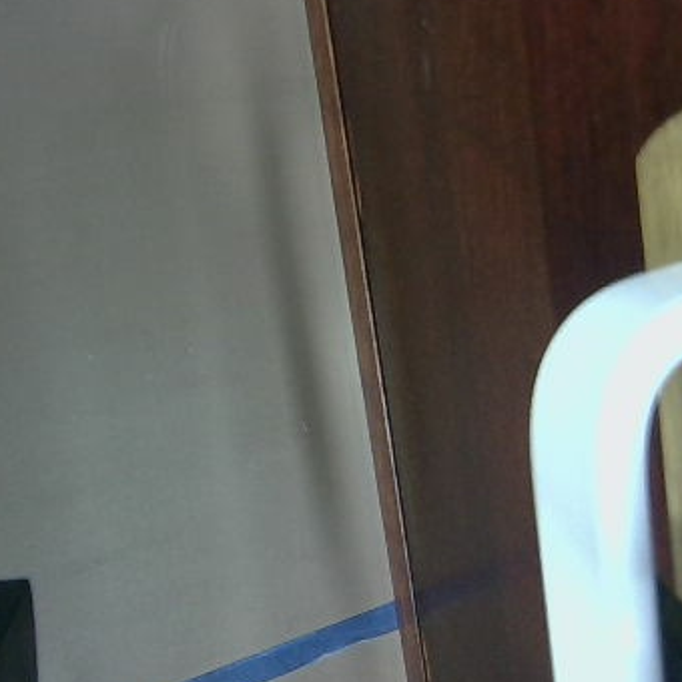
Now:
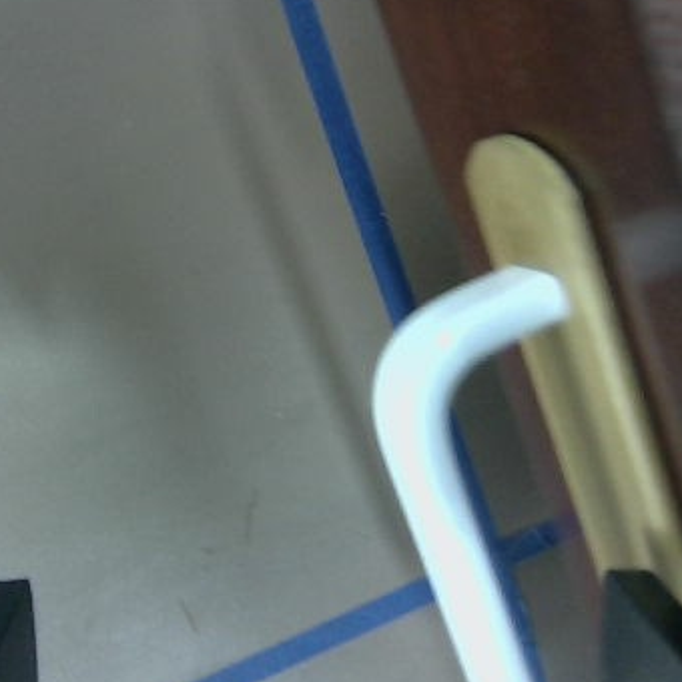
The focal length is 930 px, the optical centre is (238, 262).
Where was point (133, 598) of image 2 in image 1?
out of view
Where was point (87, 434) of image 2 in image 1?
out of view
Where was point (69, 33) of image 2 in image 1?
out of view
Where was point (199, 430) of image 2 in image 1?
out of view
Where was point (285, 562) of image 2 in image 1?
out of view
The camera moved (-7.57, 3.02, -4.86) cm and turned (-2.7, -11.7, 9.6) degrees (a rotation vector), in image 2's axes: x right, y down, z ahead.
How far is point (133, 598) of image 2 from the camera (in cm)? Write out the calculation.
Match in image 1: out of view, so can't triangulate
Depth by eye ≈ 29.2 cm
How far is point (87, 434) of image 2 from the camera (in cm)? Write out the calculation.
Match in image 1: out of view, so can't triangulate
Depth by eye ≈ 28.4 cm
